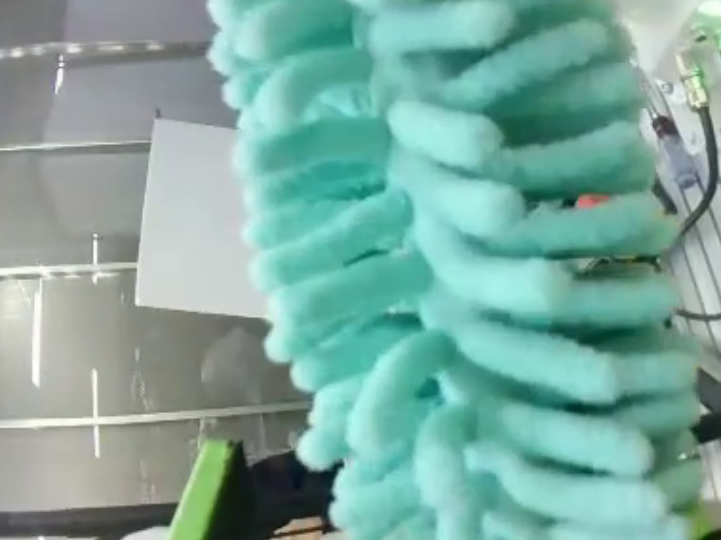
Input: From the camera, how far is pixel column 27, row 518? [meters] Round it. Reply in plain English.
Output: The depth of pixel column 27, row 518 is 0.35 m.
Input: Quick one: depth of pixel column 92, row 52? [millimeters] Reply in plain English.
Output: The z-distance from the camera to pixel column 92, row 52 is 2933 mm.
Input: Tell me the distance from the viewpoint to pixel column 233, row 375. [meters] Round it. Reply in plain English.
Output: The range from the camera to pixel column 233, row 375 is 2.50 m.
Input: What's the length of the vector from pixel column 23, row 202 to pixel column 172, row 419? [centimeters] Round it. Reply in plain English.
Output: Taking depth into account, pixel column 23, row 202 and pixel column 172, row 419 are 109 cm apart.
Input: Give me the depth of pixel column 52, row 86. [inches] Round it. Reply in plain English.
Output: From the lens, pixel column 52, row 86 is about 111 in away.
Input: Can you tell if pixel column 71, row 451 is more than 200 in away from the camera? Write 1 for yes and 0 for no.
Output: 0
